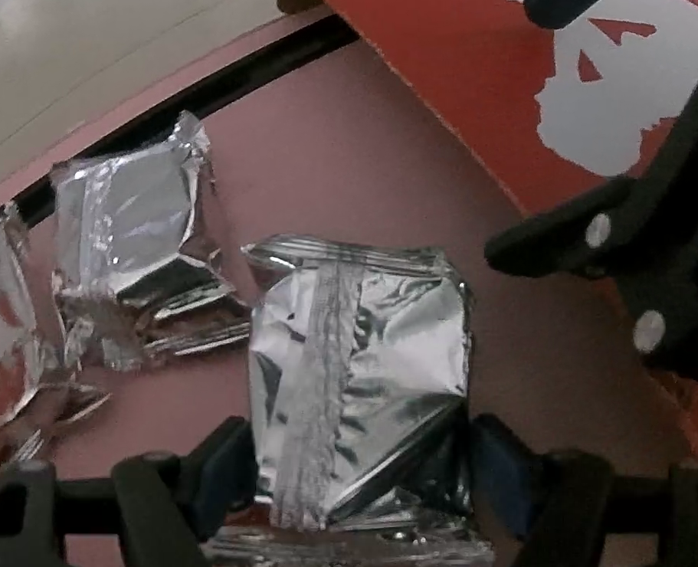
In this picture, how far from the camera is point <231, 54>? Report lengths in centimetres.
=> 24.9 cm.
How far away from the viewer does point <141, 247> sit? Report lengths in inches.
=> 6.4 in.
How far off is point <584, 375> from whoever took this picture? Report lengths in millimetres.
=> 162 mm.
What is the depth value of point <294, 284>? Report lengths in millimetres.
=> 151 mm.
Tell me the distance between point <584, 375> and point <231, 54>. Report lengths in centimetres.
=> 20.5 cm.
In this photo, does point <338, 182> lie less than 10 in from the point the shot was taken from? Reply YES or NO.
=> YES.
